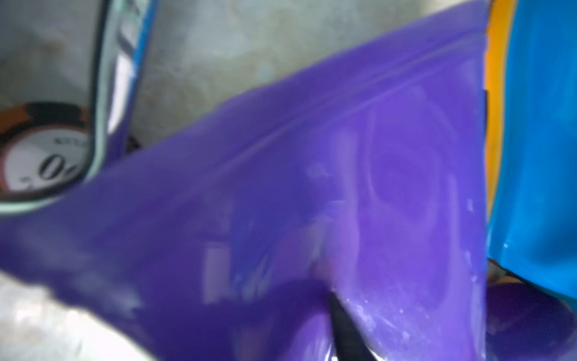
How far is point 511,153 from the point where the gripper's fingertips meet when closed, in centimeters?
16.5

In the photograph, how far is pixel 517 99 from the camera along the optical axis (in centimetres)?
12.2

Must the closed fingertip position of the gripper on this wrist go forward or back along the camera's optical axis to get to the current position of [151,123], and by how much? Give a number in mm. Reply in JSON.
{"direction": "back", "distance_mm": 30}

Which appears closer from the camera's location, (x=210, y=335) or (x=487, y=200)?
(x=210, y=335)

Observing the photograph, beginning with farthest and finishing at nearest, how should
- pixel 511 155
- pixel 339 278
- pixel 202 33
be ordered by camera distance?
pixel 511 155 > pixel 339 278 > pixel 202 33

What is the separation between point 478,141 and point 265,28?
0.149 metres

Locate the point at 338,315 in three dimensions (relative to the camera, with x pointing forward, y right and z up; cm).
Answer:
(7.6, 2.0, -4.6)

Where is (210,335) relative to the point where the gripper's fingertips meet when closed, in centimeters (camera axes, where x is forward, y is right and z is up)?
(-2.6, -2.6, 0.2)

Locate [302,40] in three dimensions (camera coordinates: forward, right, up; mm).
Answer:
(81, 7, 54)

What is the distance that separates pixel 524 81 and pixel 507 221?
0.273ft

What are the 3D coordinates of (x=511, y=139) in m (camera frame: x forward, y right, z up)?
(0.128, 0.144, 0.027)

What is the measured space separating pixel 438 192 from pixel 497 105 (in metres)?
0.067

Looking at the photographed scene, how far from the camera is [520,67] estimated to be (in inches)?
4.62

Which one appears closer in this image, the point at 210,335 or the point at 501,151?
the point at 210,335

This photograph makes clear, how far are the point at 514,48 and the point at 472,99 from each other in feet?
0.100

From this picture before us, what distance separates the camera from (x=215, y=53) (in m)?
0.070

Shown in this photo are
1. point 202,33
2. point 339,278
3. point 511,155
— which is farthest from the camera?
point 511,155

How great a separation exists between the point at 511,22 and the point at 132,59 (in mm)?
189

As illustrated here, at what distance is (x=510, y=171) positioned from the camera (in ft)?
0.430

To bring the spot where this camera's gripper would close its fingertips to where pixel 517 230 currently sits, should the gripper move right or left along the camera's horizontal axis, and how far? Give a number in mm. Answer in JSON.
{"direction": "right", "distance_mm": 155}

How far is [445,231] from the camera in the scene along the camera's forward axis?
0.421 feet

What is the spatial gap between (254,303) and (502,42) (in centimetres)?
18.8

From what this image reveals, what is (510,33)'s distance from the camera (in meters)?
0.116

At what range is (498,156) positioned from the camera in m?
0.133

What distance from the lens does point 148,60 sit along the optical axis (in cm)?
6.2

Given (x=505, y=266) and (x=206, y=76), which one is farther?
(x=505, y=266)

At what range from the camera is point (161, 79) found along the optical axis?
6.4 cm
